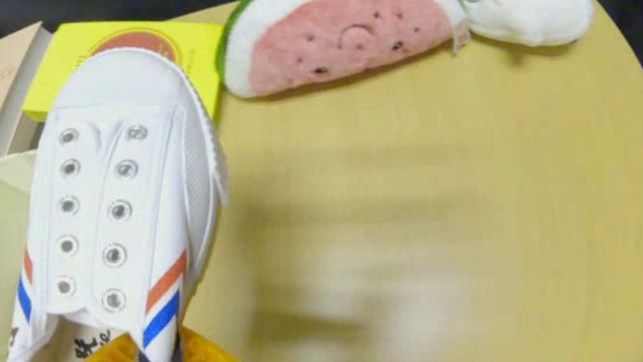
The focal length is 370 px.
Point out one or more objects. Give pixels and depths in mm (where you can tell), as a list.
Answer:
- light wooden tabletop (438, 248): 359 mm
- small white plush creature (526, 0)

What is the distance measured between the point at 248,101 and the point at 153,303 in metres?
0.385

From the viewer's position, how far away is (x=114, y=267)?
0.351 feet

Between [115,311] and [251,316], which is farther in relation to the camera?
[251,316]

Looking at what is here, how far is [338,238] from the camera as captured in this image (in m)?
0.379

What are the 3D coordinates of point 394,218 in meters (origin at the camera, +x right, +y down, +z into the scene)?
(0.077, 0.043, 0.379)

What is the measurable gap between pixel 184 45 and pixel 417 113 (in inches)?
12.05

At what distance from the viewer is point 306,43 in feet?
1.185

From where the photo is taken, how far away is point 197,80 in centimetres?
41.9

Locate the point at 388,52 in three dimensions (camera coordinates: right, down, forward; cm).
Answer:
(8.5, -15.5, 39.0)

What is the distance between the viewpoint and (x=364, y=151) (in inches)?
16.21

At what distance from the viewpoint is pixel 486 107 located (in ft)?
1.349

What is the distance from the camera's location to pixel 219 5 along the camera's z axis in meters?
0.575

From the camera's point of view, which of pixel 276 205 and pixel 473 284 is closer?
pixel 473 284

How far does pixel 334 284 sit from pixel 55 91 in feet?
1.421

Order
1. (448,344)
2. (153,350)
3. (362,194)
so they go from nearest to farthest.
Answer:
1. (153,350)
2. (448,344)
3. (362,194)

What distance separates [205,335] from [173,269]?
28.9 cm

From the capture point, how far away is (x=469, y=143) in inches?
15.69
